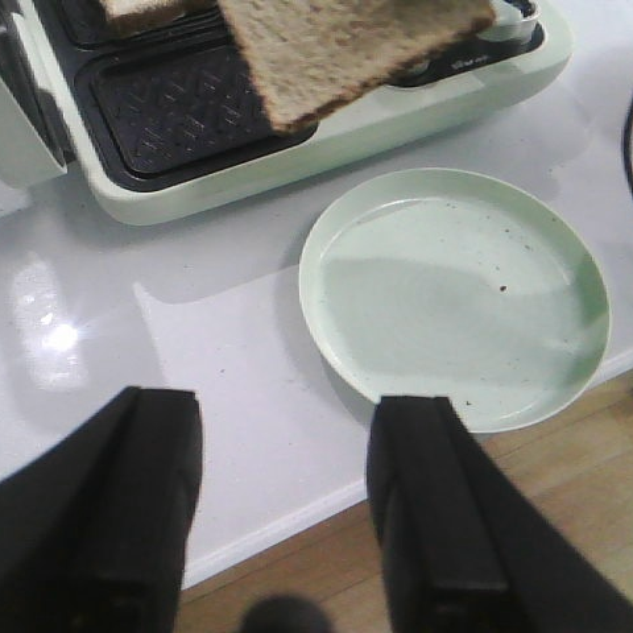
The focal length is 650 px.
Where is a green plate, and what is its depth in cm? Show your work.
Position in the image: (449, 286)
Edges: (304, 250), (607, 342)
Size in the image = sqrt((607 - 304)^2 + (342 - 250)^2) = 317 px
Real size ≈ 18.5 cm
Depth = focal length * real size / size in the image = 650 * 18.5 / 317 = 37.9 cm
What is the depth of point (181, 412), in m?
0.107
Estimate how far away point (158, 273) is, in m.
0.415
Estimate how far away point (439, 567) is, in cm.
7.4
